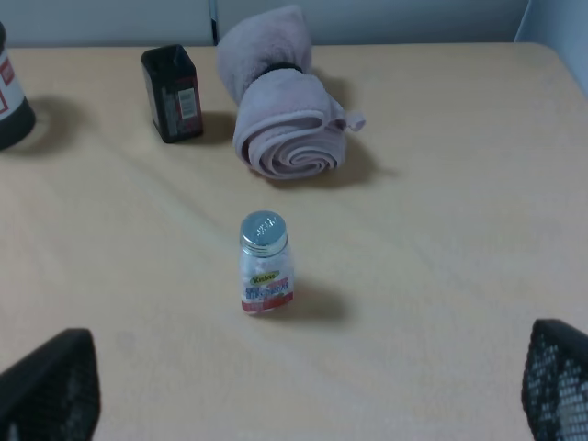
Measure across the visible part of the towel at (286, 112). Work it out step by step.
Physical span ≈ 16.8 cm
Opposite edges: (236, 25), (320, 171)
Span in the image = √((320 − 236)² + (171 − 25)²) = 168 px
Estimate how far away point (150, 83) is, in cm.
49.4
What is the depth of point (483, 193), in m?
0.505
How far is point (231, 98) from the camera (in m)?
0.590
